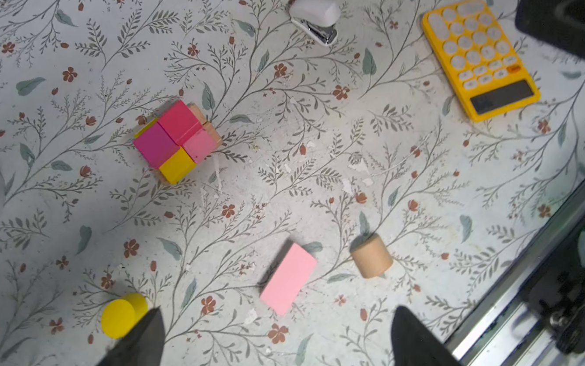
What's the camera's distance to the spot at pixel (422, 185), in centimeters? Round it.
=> Approx. 34 cm
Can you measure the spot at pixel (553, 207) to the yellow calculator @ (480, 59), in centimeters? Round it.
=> Approx. 17 cm
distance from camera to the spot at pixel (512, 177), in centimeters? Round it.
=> Approx. 35 cm
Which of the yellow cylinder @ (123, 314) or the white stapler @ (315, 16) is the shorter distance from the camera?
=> The yellow cylinder
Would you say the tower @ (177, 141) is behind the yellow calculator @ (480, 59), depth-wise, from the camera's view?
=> No
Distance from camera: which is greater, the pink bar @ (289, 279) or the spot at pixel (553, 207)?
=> The spot at pixel (553, 207)
